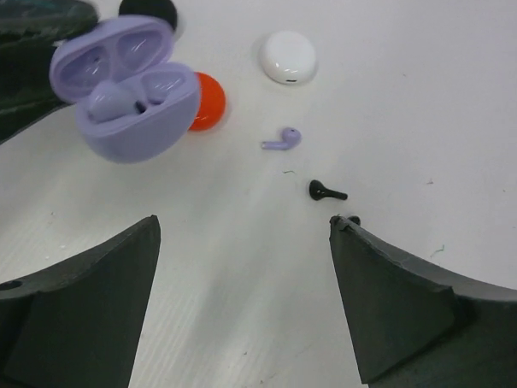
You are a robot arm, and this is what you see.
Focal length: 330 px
To slide the black disc seen at (152,3) toward the centre of the photo, which side of it should you push on, right or left?
=> left
A person facing the same way as the camera: which side of the lilac earbud seen at (291,136) is the black disc seen at (152,3) on for them, left or right?
=> left
Suppose this picture is shown in an ordinary, unmirrored preview. Does the lilac earbud seen at (291,136) appear on the left or right side of the red disc seen at (213,97)?
=> right
Which of the black disc seen at (152,3) or the lilac earbud seen at (291,136) has the larger y coordinate if y increases upward in the image?
=> the black disc
Suppose the left side of the image were blacked out. Would the lilac charging case seen at (127,50) be hidden?
=> yes
Suppose you tipped the photo onto its side so its top edge faced right. Which of the lilac earbud seen at (291,136) or the black disc seen at (152,3) would sit nearer the left edge?
=> the lilac earbud
